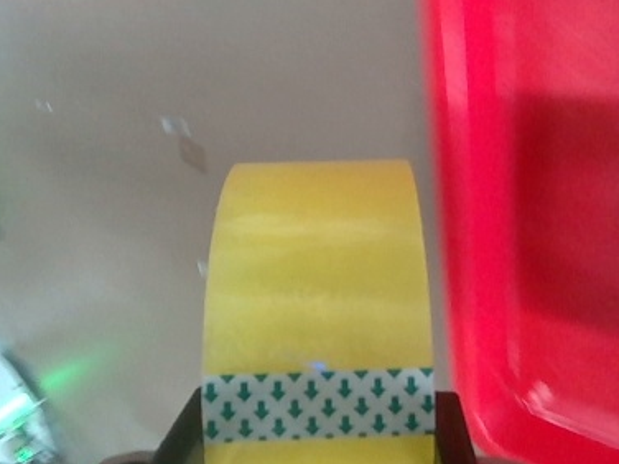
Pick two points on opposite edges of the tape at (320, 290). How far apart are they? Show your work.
Real span ≈ 4.7 cm
Opposite edges: (203, 367), (432, 356)
Span in the image = √((432 − 203)² + (367 − 356)²) = 229 px
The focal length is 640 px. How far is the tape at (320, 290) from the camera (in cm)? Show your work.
Distance = focal length × real span / span in the image = 640 × 4.7 / 229 = 13.1 cm
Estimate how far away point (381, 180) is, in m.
0.155
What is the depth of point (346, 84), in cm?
35.4
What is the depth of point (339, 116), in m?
0.367
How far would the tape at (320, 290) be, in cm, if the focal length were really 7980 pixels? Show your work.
Distance = focal length × real span / span in the image = 7980 × 4.7 / 229 = 163.8 cm
